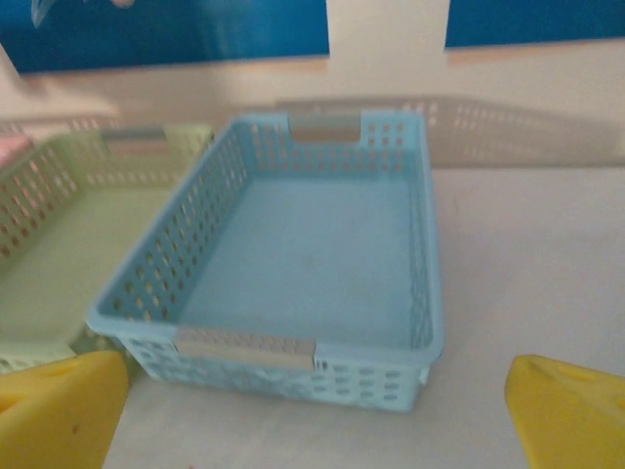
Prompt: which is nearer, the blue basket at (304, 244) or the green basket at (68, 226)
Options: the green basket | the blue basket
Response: the blue basket

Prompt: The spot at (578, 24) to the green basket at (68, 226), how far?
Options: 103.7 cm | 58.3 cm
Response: 58.3 cm

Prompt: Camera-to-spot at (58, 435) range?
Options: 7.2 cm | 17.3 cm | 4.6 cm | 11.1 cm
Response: 7.2 cm

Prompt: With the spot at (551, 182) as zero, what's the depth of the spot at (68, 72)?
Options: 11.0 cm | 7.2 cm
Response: 7.2 cm

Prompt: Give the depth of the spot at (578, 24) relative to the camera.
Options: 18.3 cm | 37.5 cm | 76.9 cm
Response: 37.5 cm

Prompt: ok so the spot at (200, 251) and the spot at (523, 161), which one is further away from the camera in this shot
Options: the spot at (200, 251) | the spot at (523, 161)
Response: the spot at (523, 161)

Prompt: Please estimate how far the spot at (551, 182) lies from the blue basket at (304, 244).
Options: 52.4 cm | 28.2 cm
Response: 28.2 cm

